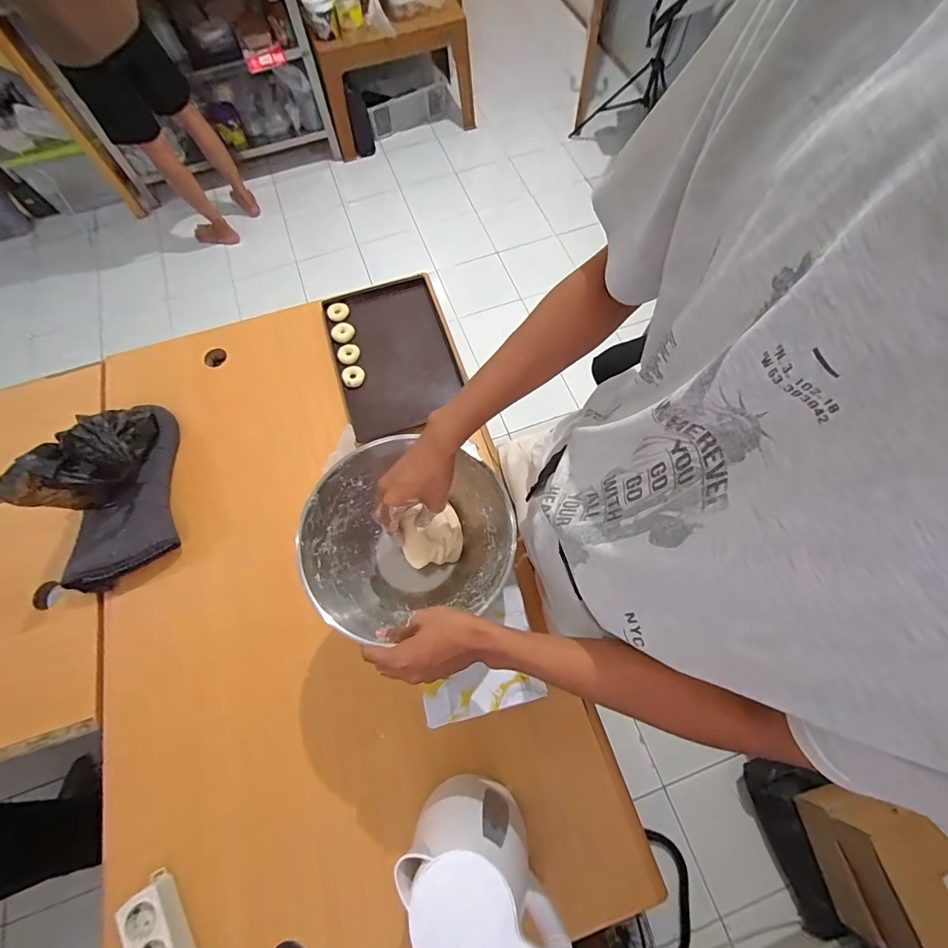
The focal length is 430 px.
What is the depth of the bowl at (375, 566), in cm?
58.6
